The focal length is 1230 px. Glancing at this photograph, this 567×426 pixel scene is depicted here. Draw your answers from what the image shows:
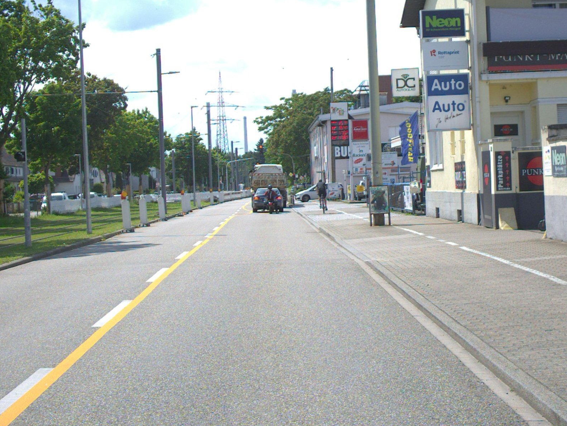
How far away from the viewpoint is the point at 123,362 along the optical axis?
35.1ft

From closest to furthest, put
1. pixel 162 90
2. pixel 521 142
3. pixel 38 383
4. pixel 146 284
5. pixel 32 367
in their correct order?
pixel 38 383, pixel 32 367, pixel 146 284, pixel 521 142, pixel 162 90

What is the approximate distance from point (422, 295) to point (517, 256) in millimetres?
5968

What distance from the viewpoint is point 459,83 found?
34378mm

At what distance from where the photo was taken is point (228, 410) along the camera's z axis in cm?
842

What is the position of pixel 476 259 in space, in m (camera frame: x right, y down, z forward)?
(3.36, 0.80, 21.33)

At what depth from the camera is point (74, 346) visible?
38.2ft

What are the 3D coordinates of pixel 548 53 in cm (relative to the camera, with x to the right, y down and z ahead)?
(732, -435, 3374)

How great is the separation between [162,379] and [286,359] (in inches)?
58.7

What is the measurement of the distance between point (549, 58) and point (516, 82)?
3.81ft

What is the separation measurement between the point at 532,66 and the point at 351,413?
26.8 metres

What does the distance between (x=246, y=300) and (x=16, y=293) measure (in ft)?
13.7

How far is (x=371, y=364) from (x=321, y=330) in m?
2.38

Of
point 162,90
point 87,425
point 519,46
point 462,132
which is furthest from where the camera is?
point 162,90

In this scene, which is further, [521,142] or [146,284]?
[521,142]

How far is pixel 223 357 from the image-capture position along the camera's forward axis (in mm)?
10914

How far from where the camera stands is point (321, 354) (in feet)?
36.5

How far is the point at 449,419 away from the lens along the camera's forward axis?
8192 mm

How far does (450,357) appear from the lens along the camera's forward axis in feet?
36.0

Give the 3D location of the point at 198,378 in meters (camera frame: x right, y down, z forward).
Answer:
(-0.68, 1.31, 9.79)

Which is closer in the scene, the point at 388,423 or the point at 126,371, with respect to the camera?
the point at 388,423

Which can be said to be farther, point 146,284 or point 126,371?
point 146,284

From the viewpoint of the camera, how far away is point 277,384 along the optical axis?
371 inches
